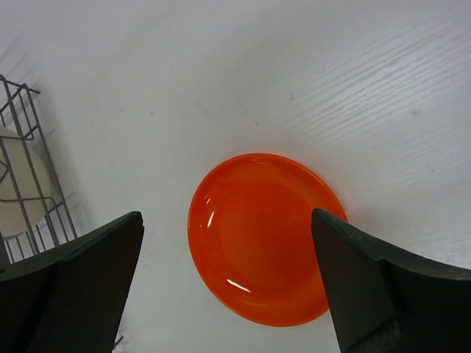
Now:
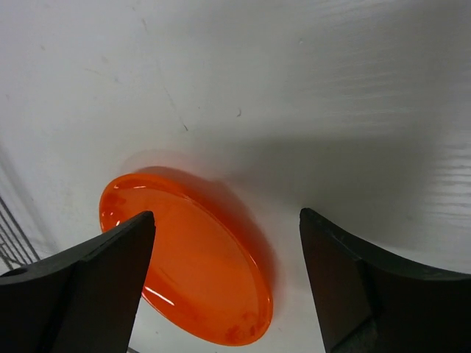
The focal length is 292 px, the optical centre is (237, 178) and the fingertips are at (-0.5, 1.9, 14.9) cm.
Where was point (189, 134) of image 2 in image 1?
[259, 126]
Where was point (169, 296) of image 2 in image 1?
[245, 284]
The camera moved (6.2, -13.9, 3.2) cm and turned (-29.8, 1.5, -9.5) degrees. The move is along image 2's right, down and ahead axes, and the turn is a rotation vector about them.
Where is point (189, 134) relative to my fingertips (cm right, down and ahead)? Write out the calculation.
In image 1: (259, 126)
Lens distortion: small
Corrected for the turn = (259, 126) rotated by (29.8, -1.5, 9.5) degrees = (282, -59)
Disparity in y = -59 - 134 = -193 px
Pixels from centre = -59 - 178 = -237 px
Depth = (focal length · move down - pixels from centre · move ahead) / disparity = (292 · (-13.9) - (-237) · 3.2) / (-193) = (-4058.8 - (-758.4)) / (-193) = -3300.4 / (-193) = 17.1 cm
Right of the camera = (x - centre x) · depth / focal length = (189 - 237) · 17.1 / 292 = -2.8 cm
Down from the camera = (y - centre y) · depth / focal length = (134 - 178) · 17.1 / 292 = -2.6 cm
From the fingertips = (right, down, depth) - fingertips = (-2.8, -2.6, 17.1) - (-0.5, 1.9, 14.9) = (-2.3, -4.5, 2.2) cm
Between the fingers? no
